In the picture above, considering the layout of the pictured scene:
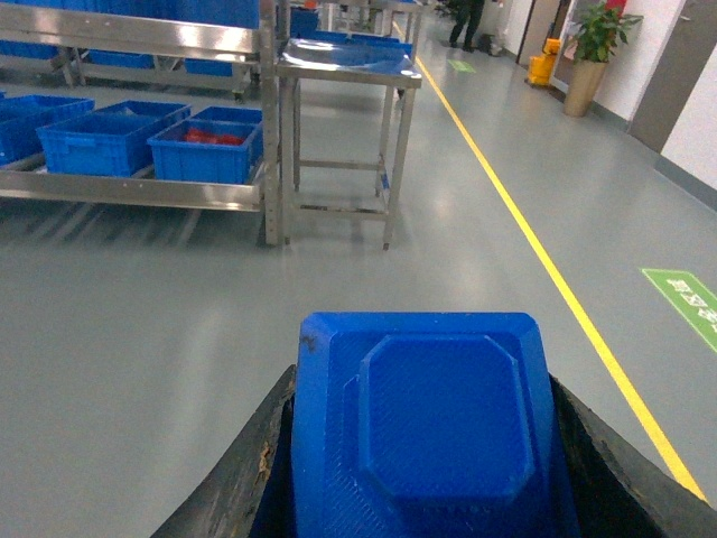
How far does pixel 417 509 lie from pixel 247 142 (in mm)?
1840

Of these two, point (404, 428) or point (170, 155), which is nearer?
point (404, 428)

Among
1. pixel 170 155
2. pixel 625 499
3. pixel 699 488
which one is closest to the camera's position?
pixel 625 499

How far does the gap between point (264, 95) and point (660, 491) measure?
70.42 inches

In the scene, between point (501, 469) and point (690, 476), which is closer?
point (501, 469)

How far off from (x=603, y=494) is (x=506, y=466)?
0.046 ft

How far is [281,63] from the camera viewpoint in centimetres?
166.0

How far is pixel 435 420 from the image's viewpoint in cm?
7.2

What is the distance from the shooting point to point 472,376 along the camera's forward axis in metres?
0.077

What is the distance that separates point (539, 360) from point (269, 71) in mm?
1746

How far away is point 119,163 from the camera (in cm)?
171.6

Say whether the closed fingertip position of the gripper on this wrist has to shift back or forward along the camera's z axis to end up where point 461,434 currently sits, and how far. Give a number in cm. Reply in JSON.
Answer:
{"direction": "back", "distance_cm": 2.8}

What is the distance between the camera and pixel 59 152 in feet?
5.508

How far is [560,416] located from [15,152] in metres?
2.223

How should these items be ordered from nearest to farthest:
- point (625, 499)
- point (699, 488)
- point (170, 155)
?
1. point (625, 499)
2. point (699, 488)
3. point (170, 155)

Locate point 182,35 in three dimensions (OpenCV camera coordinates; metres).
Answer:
(-0.586, -0.764, 1.411)

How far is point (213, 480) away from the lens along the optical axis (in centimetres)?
6.2

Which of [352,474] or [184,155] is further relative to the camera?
[184,155]

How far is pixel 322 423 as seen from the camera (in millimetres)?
72

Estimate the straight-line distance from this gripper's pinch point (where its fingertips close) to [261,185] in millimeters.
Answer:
1817

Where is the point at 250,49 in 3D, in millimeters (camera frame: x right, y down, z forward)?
(-382, -737, 1450)

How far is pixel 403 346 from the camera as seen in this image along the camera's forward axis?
0.077 metres

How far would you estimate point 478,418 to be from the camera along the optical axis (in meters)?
0.074

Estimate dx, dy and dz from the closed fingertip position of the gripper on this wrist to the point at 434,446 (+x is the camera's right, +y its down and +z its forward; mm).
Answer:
(1, 4, -30)

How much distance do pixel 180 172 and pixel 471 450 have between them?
6.017 feet

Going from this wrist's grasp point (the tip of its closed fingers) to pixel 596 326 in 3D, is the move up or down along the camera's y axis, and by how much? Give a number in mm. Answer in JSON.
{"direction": "down", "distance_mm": 173}

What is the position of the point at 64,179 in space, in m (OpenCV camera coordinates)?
(-1.127, -0.367, 1.667)
